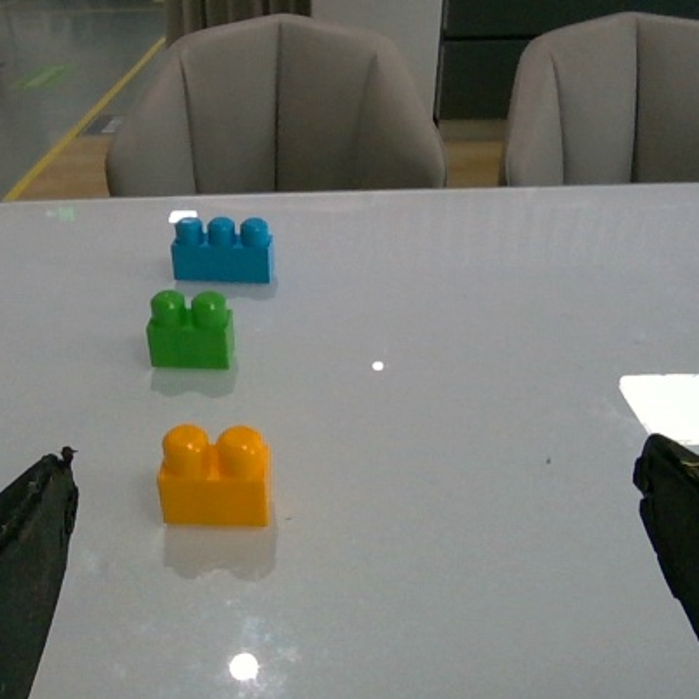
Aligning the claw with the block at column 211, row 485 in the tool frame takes 4.6 cm left and 22.7 cm down.
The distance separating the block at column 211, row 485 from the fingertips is 31.8 cm.
